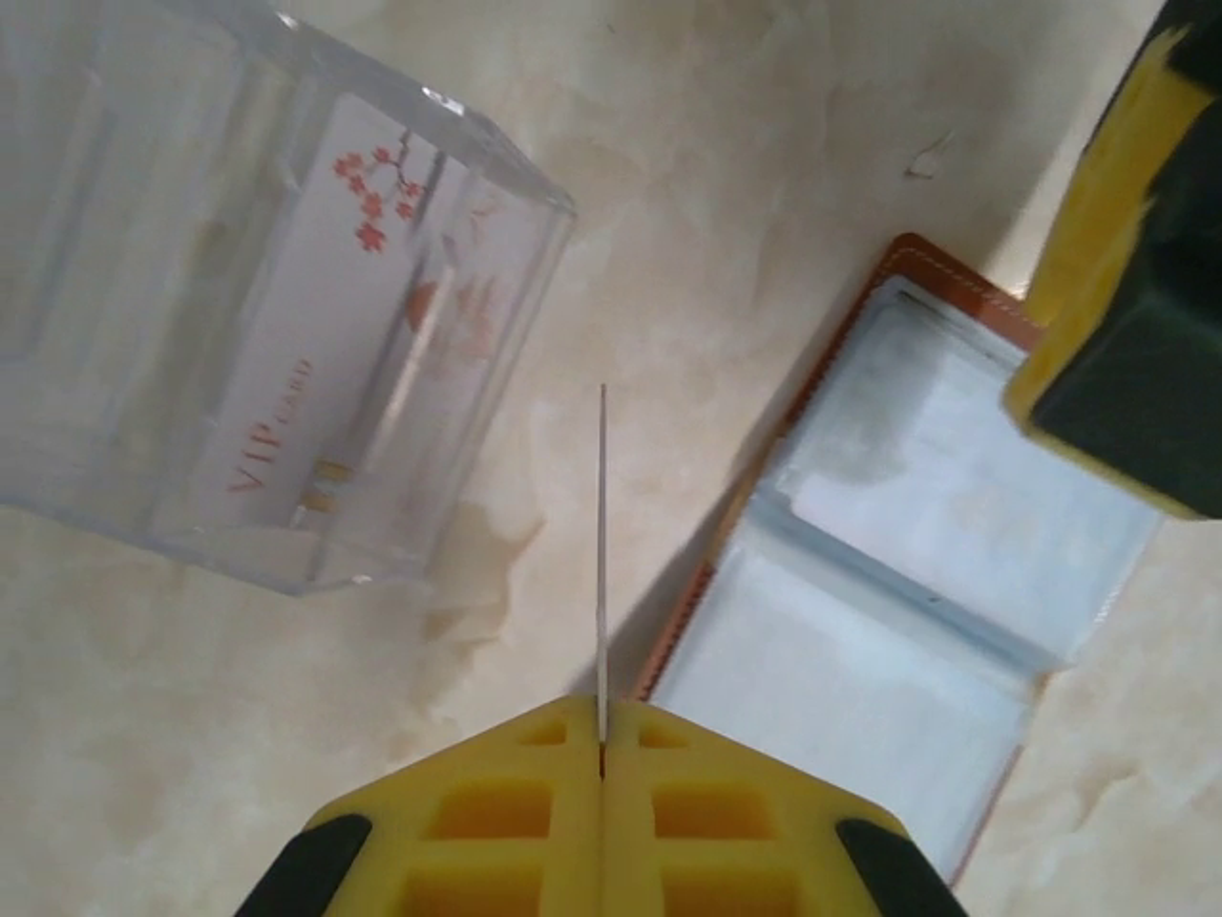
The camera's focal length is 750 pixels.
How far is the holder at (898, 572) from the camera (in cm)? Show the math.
Physical size ≈ 9.7 cm
Opposite edges: (767, 461), (1079, 647)
Size in the image = √((1079 − 767)² + (647 − 461)²) = 363 px
Distance from the camera = focal length × physical size / size in the image = 750 × 9.7 / 363 = 20.0 cm
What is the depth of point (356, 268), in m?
0.172
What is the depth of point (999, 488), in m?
0.191
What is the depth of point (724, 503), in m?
0.202
